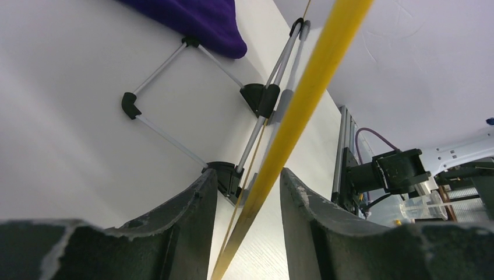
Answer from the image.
sideways offset of the purple cloth located at (201,18) from fingertips (centimeters; count right as positive): -6.2
TCP approach offset of the purple cloth located at (201,18) (centimeters): 25.0
